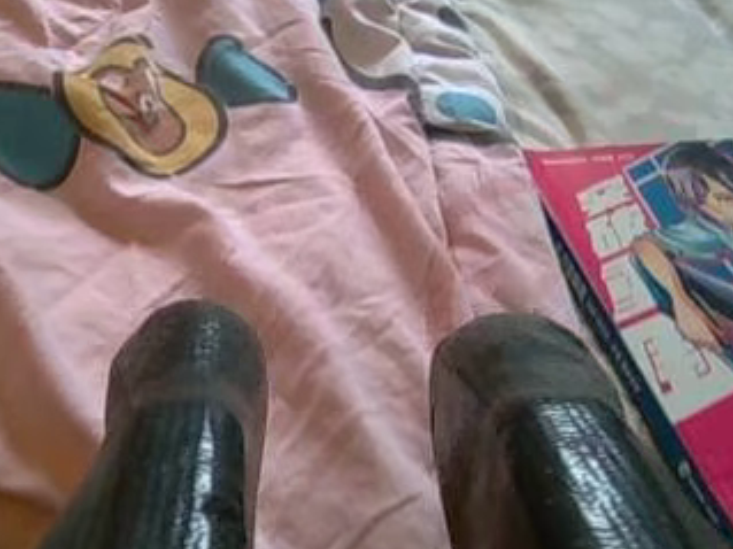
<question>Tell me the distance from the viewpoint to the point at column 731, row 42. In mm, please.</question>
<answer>592 mm</answer>
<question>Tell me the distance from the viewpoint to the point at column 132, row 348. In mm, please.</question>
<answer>95 mm</answer>
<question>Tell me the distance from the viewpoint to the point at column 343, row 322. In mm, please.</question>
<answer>331 mm</answer>
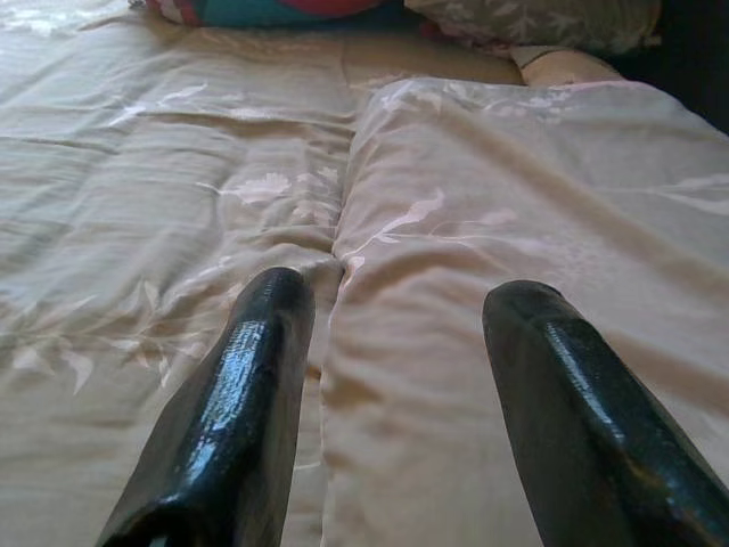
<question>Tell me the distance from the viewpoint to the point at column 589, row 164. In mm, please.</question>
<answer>398 mm</answer>
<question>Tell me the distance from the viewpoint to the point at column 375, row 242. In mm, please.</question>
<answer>329 mm</answer>
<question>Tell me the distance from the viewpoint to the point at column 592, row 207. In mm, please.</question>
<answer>350 mm</answer>
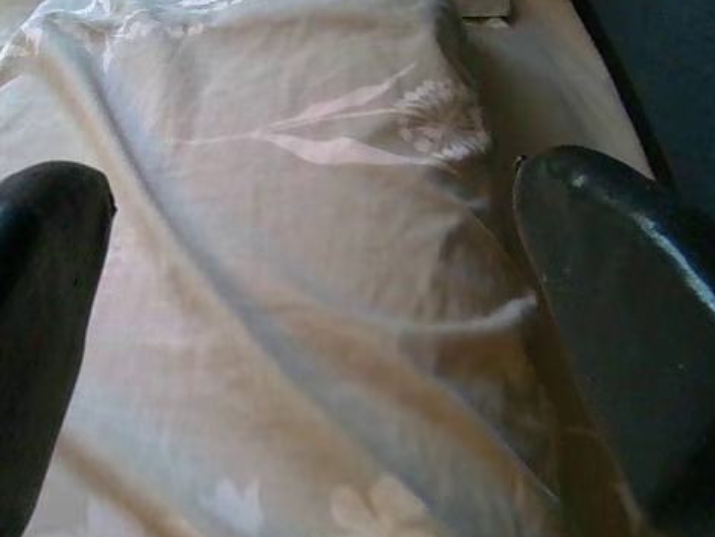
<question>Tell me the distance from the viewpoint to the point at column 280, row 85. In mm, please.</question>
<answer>359 mm</answer>
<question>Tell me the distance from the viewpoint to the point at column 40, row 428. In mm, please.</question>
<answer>74 mm</answer>
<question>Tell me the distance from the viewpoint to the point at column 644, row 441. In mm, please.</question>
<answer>76 mm</answer>
